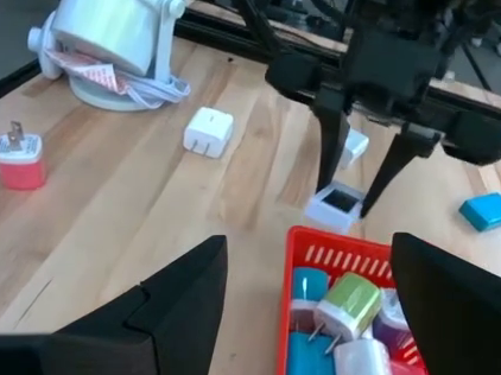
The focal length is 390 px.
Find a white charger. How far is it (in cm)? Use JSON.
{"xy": [208, 132], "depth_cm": 37.9}
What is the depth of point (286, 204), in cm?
37.2
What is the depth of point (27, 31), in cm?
206.9
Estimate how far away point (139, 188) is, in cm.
33.9
